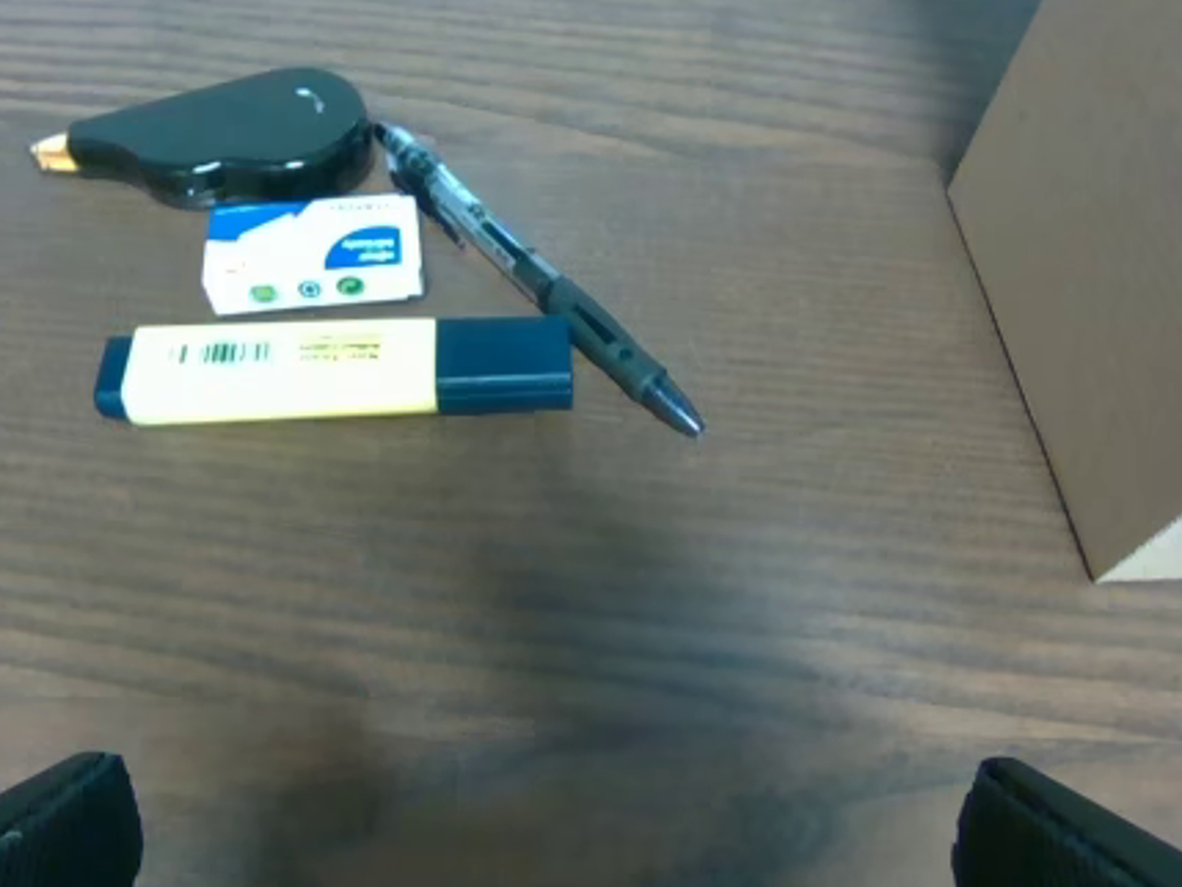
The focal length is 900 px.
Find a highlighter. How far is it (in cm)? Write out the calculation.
Location: (254, 373)
Edge pixels: (99, 377), (570, 361)
Size in the image = sqrt((570 - 99)^2 + (377 - 361)^2) = 471 px
Physical size: about 11.4 cm
Depth = focal length * physical size / size in the image = 900 * 11.4 / 471 = 21.8 cm
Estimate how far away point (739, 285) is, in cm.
25.3
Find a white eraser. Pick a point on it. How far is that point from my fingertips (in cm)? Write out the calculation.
Where the fingertips would meet: pixel (533, 805), depth: about 9.5 cm
White eraser: pixel (298, 254), depth: about 23.3 cm
Forward = object depth - fingertip depth = 23.3 - 9.5 = 13.8 cm
Right of the fingertips: about -6.2 cm
Down from the fingertips: about -9.5 cm
Straight-line distance = sqrt(forward^2 + right^2 + down^2) = sqrt(13.8^2 + (-6.2)^2 + (-9.5)^2) = 17.9 cm
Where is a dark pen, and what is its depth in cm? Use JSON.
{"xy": [453, 202], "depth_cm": 25.5}
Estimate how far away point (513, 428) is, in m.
0.226
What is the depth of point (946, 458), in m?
0.225
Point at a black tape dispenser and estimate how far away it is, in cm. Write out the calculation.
Location: (254, 139)
Edge pixels: (38, 158), (369, 126)
Size in the image = sqrt((369 - 38)^2 + (158 - 126)^2) = 333 px
Physical size: about 10.0 cm
Depth = focal length * physical size / size in the image = 900 * 10.0 / 333 = 27.0 cm
